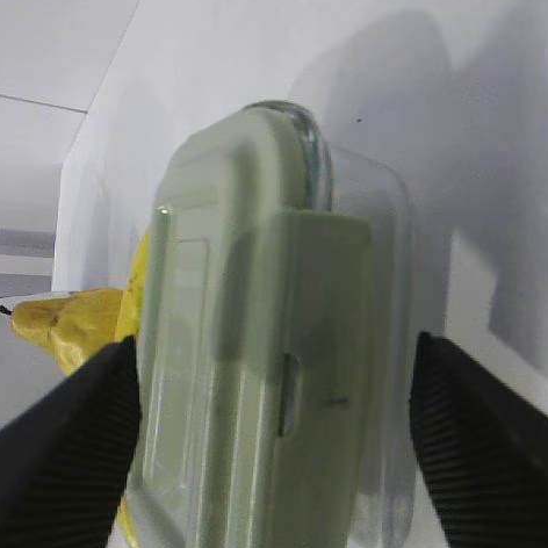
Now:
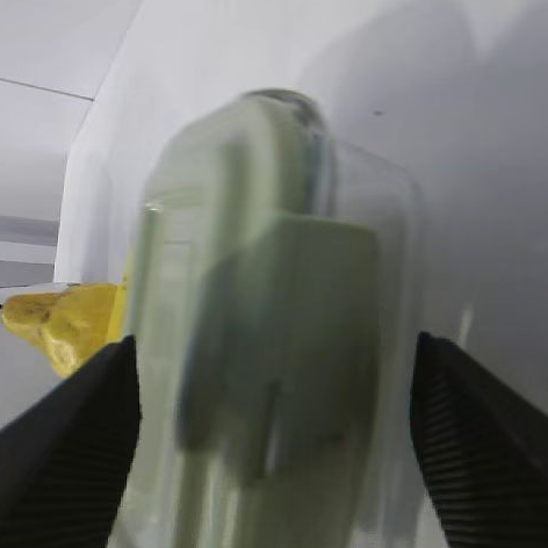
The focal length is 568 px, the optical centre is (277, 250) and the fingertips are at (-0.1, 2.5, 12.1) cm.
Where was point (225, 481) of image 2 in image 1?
[250, 439]
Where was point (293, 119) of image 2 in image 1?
[292, 126]
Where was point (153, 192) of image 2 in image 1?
[166, 196]
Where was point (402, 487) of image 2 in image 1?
[399, 459]
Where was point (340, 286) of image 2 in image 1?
[339, 270]
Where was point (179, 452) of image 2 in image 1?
[206, 417]
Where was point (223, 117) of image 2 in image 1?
[228, 127]
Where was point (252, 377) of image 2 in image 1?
[269, 349]
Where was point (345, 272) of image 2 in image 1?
[342, 258]
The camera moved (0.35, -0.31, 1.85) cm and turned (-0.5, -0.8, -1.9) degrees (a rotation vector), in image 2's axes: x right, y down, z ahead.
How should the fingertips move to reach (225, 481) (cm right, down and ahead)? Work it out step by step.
Same point in image 1: (250, 439)
Lens distortion: small
With the camera's turn undone = (250, 439) rotated by (0.5, 0.8, 1.9) degrees = (252, 433)
Parallax in y = 433 − 481 = -48 px
Pixels from centre = 433 − 250 = 183 px
Depth = (focal length × move down − pixels from centre × move ahead) / parallax = (568 × (-0.31) − 183 × 1.85) / (-48) = (-176.08 − 338.55) / (-48) = -514.63 / (-48) = 10.7 cm
Right of the camera = (x − centre x) × depth / focal length = (225 − 277) × 10.7 / 568 = -1.0 cm
Down from the camera = (y − centre y) × depth / focal length = (481 − 250) × 10.7 / 568 = 4.4 cm
From the fingertips = (right, down, depth) − fingertips = (-1.0, 4.4, 10.7) − (-0.1, 2.5, 12.1) = (-0.9, 1.9, -1.4) cm
Between the fingers? maybe
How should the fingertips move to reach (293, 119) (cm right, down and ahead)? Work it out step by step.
Same point in image 1: (292, 126)
Lens distortion: small, but the shift is too small to rely on once the turn is undone
Depth by eye ≈ 12.3 cm
Right of the camera = (x − centre x) × depth / focal length = (293 − 277) × 12.3 / 568 = 0.3 cm
Down from the camera = (y − centre y) × depth / focal length = (119 − 250) × 12.3 / 568 = -2.8 cm
From the fingertips = (right, down, depth) − fingertips = (0.3, -2.8, 12.3) − (-0.1, 2.5, 12.1) = (0.4, -5.3, 0.2) cm
Between the fingers? no
